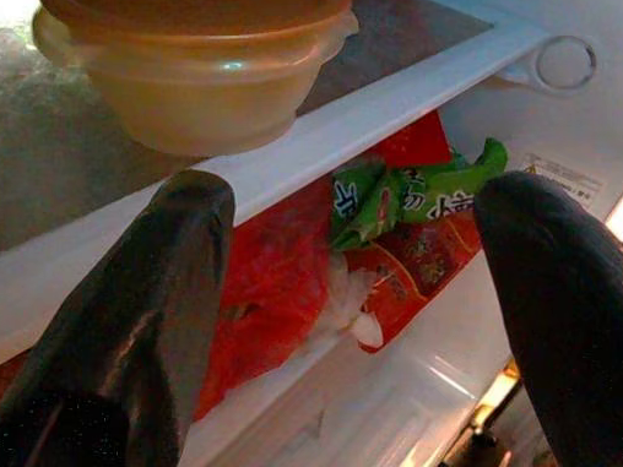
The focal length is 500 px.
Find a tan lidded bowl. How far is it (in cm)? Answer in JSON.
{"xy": [195, 45], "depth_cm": 17.5}
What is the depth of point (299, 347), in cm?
37.1
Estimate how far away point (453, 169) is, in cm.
39.4
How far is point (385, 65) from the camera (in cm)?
31.8
